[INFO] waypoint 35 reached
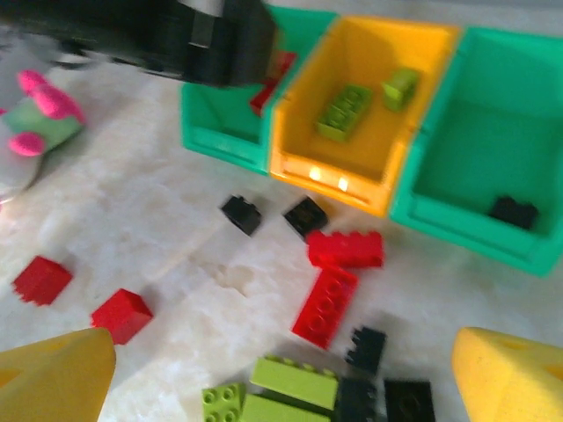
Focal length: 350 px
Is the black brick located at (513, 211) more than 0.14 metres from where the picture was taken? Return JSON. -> {"result": true}
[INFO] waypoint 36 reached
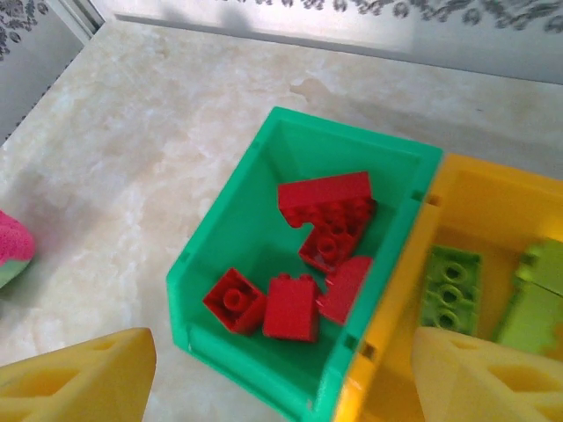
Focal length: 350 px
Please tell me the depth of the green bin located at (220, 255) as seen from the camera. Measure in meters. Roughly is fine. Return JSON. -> {"result_m": 0.24}
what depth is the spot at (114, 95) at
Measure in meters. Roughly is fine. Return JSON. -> {"result_m": 0.43}
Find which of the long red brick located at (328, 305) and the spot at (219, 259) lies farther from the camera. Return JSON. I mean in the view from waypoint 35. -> {"result": "spot at (219, 259)"}
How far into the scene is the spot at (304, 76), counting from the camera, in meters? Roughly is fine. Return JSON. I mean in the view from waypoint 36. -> {"result_m": 0.36}
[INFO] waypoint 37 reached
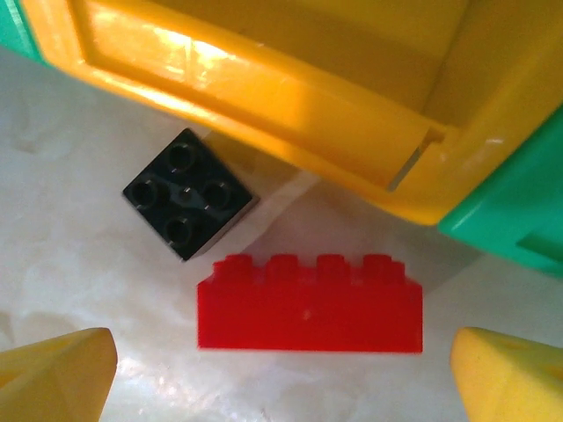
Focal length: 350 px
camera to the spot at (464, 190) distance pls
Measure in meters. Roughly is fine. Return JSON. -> {"result_m": 0.08}
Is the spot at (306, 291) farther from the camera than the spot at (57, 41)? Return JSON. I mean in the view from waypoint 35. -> {"result": true}
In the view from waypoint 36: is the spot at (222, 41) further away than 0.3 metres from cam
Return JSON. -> {"result": true}
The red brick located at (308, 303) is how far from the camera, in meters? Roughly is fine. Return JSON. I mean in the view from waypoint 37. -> {"result_m": 0.10}
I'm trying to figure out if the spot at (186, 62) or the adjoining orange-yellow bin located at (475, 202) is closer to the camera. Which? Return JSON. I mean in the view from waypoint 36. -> {"result": "adjoining orange-yellow bin located at (475, 202)"}
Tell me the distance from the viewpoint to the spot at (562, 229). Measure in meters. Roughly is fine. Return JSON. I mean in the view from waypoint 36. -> {"result_m": 0.20}
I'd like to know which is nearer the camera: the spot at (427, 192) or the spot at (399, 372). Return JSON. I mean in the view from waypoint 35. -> {"result": "spot at (399, 372)"}
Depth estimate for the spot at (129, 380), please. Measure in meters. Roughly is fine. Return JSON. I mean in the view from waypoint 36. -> {"result_m": 0.08}
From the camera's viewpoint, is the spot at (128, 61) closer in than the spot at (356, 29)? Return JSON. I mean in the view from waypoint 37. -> {"result": true}
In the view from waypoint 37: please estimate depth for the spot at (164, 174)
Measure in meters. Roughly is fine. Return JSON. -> {"result_m": 0.11}
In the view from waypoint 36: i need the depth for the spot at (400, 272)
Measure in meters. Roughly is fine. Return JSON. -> {"result_m": 0.18}
